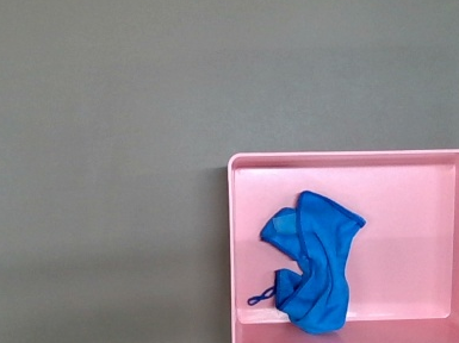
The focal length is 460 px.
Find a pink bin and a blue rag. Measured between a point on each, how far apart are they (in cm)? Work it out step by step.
Pink bin: pixel (425, 267), depth ≈ 63.3 cm
Blue rag: pixel (314, 235), depth ≈ 60.1 cm
Difference across the image ≈ 16.6 cm
Depth difference = 63.3 − 60.1 = 3.2 cm
Distance = √(difference across the image² + depth difference²) = √(16.6² + 3.2²) = 16.9 cm
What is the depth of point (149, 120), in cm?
60.9
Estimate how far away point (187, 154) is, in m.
0.614
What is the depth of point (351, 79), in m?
0.604
